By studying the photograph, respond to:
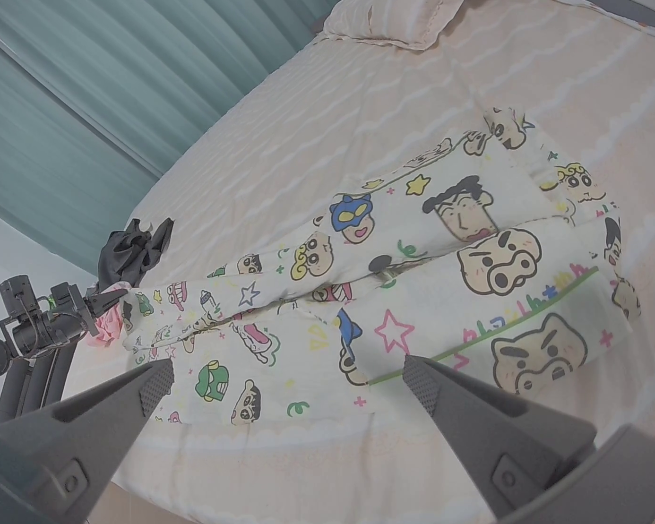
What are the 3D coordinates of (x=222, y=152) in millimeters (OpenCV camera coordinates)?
(-317, -340, 666)

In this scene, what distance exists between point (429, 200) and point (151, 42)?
1.66 metres

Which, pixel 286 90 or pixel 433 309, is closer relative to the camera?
pixel 433 309

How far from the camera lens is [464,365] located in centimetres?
12.5

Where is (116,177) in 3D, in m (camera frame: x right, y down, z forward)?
(-1.516, -0.604, 1.304)

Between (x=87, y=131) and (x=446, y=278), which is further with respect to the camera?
(x=87, y=131)

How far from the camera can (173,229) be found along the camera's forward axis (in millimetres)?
555

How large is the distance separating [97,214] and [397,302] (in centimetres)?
234.0

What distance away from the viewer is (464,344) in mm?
129

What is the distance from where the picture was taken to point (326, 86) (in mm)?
467

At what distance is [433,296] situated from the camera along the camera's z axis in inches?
5.71

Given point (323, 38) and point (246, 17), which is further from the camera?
point (246, 17)

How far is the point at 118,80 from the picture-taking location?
871 mm

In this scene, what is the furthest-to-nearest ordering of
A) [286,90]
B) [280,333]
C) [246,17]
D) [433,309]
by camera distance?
[246,17] > [286,90] > [280,333] > [433,309]

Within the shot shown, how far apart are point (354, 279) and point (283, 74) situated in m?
0.97

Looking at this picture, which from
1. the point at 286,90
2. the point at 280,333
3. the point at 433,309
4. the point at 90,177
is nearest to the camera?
the point at 433,309

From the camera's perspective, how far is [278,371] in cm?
20.8

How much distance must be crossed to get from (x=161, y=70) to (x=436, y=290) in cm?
169.3

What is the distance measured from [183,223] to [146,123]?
125.4 centimetres

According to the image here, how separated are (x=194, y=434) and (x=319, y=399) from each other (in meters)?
0.16

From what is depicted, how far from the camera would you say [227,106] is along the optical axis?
124.3cm

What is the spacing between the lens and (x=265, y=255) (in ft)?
0.90

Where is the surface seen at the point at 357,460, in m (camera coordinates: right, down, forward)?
(0.026, 0.136, 0.146)
